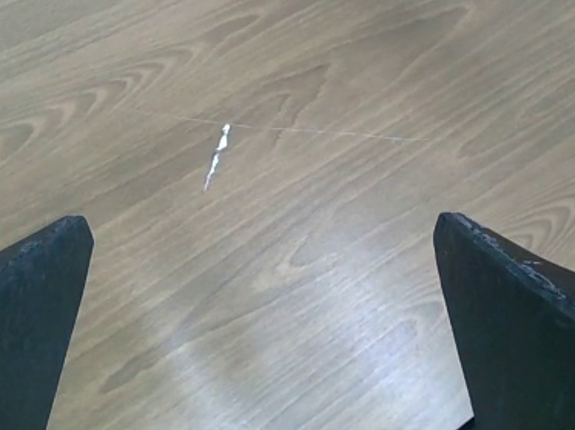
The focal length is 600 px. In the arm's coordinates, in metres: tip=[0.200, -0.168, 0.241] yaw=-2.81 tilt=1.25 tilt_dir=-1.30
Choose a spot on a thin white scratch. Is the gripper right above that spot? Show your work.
Thin white scratch: pixel (222, 144)
Going straight down, the gripper lands at: (194, 320)
Error right in the picture ≈ 0.015 m
Error up in the picture ≈ 0.117 m
Picture right, in the arm's axes = (cos(yaw), sin(yaw)) = (cos(-2.81), sin(-2.81)) = (-0.946, -0.326)
Picture up, in the arm's axes = (-sin(yaw), cos(yaw)) = (0.326, -0.946)
Move = error right * picture right + error up * picture up = 0.015 * (-0.946, -0.326) + 0.117 * (0.326, -0.946) = (0.024, -0.116) m
Goal = tip + move = (0.200, -0.168) + (0.024, -0.116) = (0.224, -0.284) m
Length of the move = sqrt(0.024^2 + (-0.116)^2) = 0.118 m
Lined up (within 0.02 m)? 0.118 >= 0.02, so no
